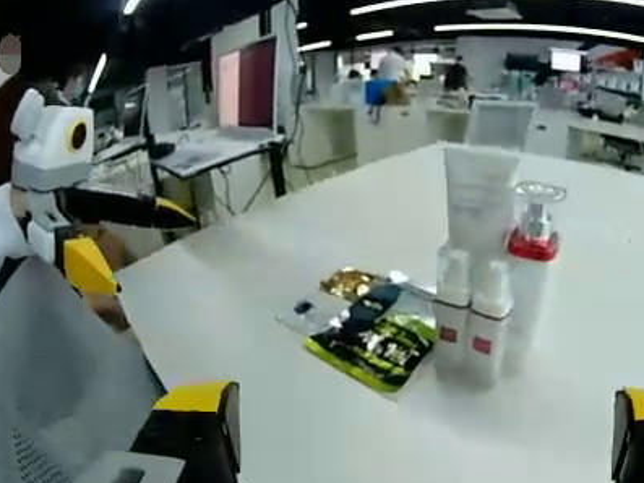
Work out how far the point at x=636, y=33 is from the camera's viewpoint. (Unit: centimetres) 283.3 cm, roughly.
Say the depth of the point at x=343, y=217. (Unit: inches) That's 25.1 in.
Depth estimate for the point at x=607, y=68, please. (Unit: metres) It's 3.416 m away.
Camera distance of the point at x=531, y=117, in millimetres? Roughly 1663 mm.
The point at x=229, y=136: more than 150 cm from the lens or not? no
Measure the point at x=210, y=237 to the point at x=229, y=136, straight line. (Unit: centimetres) It comes to 38.0 cm.
